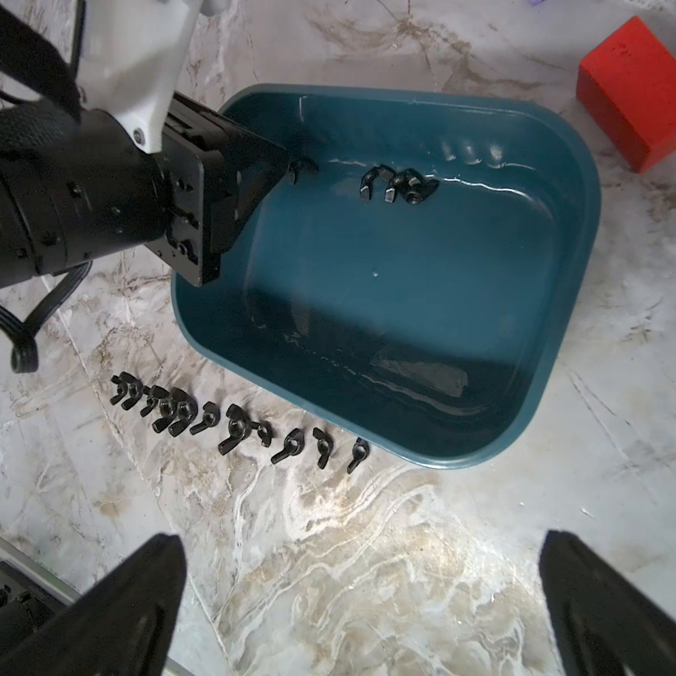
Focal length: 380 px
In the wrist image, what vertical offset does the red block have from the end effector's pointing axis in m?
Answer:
0.099 meters up
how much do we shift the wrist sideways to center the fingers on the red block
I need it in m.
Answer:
0.133 meters right
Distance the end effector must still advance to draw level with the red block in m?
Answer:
0.144 meters
